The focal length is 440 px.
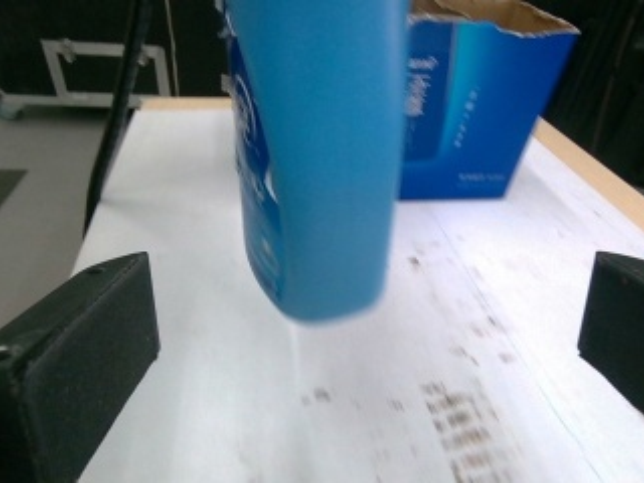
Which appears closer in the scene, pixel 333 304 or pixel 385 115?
pixel 385 115

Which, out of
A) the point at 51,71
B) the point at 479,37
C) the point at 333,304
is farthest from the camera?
the point at 51,71

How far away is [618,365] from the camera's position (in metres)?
0.083

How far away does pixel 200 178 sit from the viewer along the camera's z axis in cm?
42.5

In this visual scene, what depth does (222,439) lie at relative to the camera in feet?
0.754

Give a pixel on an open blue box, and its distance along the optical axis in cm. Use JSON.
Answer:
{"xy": [475, 111], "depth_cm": 37.0}

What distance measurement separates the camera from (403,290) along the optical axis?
1.071 ft

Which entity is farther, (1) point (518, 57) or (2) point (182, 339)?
(1) point (518, 57)

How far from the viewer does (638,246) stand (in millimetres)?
397

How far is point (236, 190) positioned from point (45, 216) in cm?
127.7

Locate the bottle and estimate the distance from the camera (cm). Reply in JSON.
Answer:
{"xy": [320, 151], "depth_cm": 10.8}

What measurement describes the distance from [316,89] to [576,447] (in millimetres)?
250

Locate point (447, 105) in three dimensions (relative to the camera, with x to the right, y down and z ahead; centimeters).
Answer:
(10.4, -11.3, 36.1)

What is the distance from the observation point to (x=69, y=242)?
1318 mm

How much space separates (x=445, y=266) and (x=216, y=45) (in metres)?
1.546

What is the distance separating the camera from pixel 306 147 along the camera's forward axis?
4.23 inches

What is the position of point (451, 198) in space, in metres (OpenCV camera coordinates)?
(0.127, -0.042, 0.428)

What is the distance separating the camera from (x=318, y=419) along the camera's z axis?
0.797 feet

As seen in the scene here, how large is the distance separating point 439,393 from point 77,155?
1.805m
